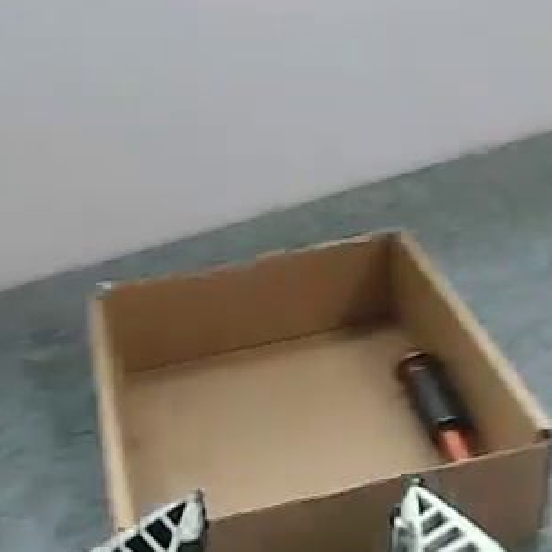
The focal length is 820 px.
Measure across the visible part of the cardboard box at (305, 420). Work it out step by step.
Real span ≈ 15.1 cm
Endpoints: (105, 460), (518, 378)
Span in the image = √((518 − 105)² + (460 − 378)²) = 421 px
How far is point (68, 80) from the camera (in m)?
0.431
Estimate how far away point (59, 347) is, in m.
0.439
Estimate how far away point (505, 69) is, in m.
0.514
